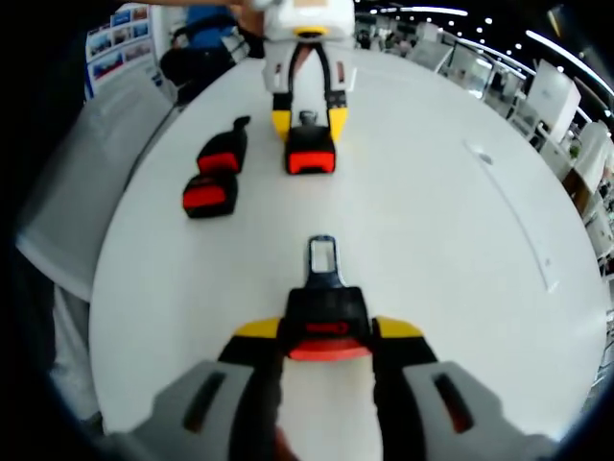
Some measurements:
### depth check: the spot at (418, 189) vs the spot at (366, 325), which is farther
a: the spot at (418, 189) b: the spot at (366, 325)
a

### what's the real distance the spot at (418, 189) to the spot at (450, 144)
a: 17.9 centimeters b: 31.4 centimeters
a

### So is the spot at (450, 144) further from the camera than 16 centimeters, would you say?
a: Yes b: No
a

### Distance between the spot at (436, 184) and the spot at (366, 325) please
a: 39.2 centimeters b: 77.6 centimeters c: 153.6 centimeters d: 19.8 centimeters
d

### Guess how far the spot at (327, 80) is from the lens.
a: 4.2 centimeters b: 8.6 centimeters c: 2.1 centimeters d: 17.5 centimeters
d

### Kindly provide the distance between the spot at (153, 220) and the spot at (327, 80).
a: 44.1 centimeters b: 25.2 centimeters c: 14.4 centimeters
b

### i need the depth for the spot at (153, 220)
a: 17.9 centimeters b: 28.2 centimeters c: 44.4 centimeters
a

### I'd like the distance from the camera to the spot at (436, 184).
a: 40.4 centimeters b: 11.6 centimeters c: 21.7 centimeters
c

